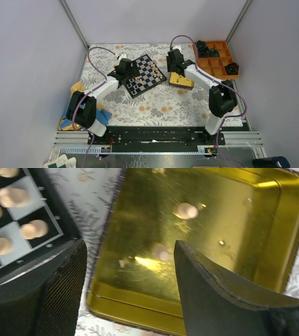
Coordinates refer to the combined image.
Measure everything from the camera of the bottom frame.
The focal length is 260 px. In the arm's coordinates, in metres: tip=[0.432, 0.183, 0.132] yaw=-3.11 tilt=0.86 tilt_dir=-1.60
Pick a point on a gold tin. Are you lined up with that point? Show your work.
Gold tin: pixel (243, 217)
Where the gripper would land if lowered vertically: (124, 230)
Offset right in the picture ≈ 0.127 m
Offset up in the picture ≈ 0.012 m
Picture right, in the arm's axes = (cos(yaw), sin(yaw)) = (cos(-3.11), sin(-3.11)) = (-1.000, -0.032)
Picture up, in the arm's axes = (-sin(yaw), cos(yaw)) = (0.032, -1.000)
Move = offset right × picture right + offset up × picture up = 0.127 × (-1.000, -0.032) + 0.012 × (0.032, -1.000) = (-0.127, -0.016) m
New position = tip + move = (0.432, 0.183) + (-0.127, -0.016) = (0.305, 0.167) m
Length of the move = √((-0.127)² + (-0.016)²) = 0.128 m
Lined up (within 0.02 m)? 0.128 ≥ 0.02, so no
